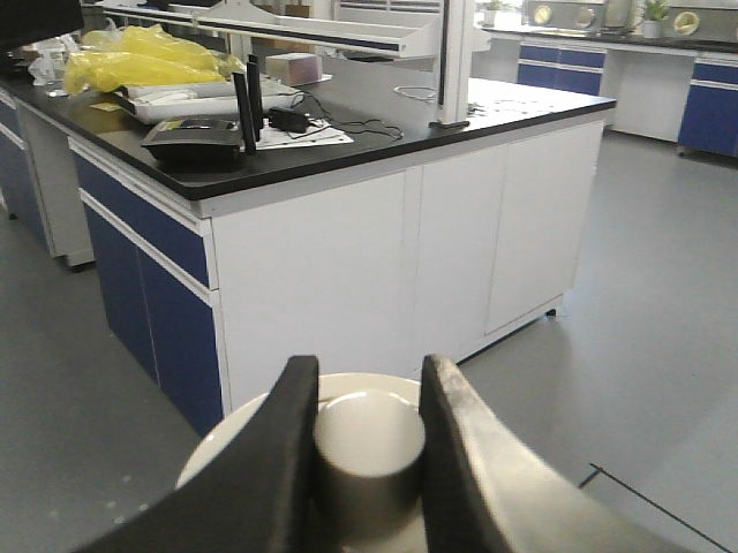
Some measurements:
Question: In this photo, does point [371, 463] lie less than 0.2 m from the point the shot was taken from? (yes/no)
Answer: Yes.

Question: In this photo, does the black-topped bench at [311, 157] lie less than 1.6 m from the point the shot was taken from? (yes/no)
Answer: Yes.

Question: In this photo, does the black router at [202, 137] lie less than 2 m from the point the shot was taken from? (yes/no)
Answer: Yes.

Question: In this photo, does point [251, 497] lie less than 0.1 m from the point the shot was taken from? (yes/no)
Answer: Yes.

Question: In this photo, does point [390, 47] lie less than 0.6 m from the point the shot was taken from? (yes/no)
Answer: No.

Question: In this photo, does point [518, 126] lie less than 0.87 m from the point the shot was taken from? (yes/no)
Answer: No.

